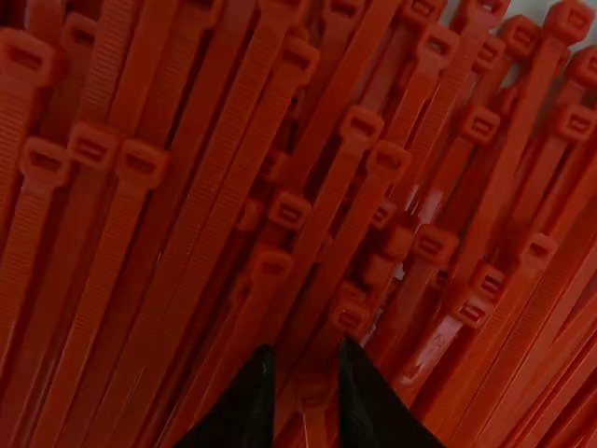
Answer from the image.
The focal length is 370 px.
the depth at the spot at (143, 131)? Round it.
0.08 m

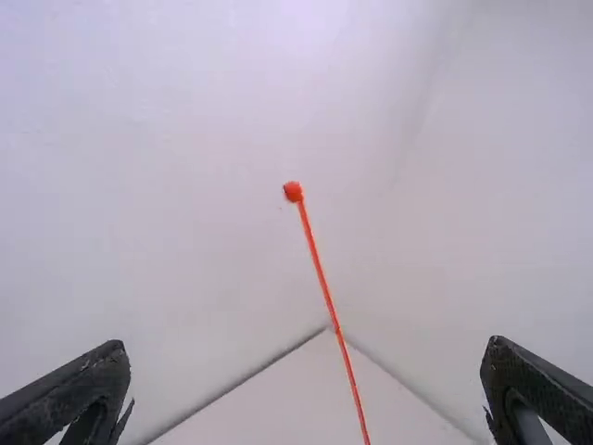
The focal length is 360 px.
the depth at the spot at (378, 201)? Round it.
0.91 m

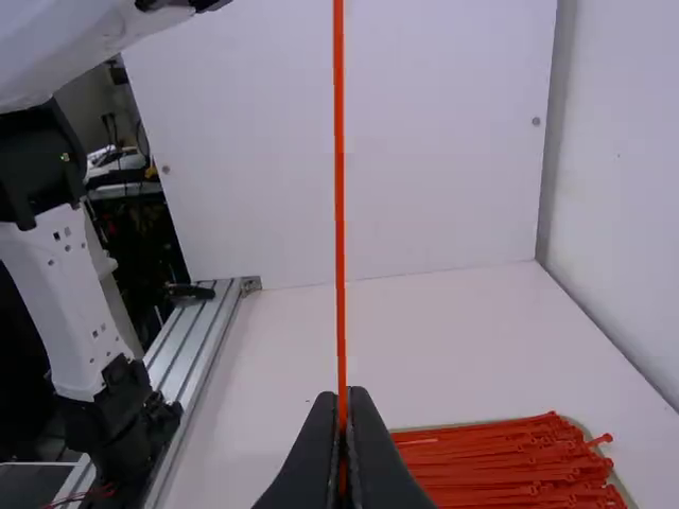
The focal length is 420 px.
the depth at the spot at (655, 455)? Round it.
0.49 m

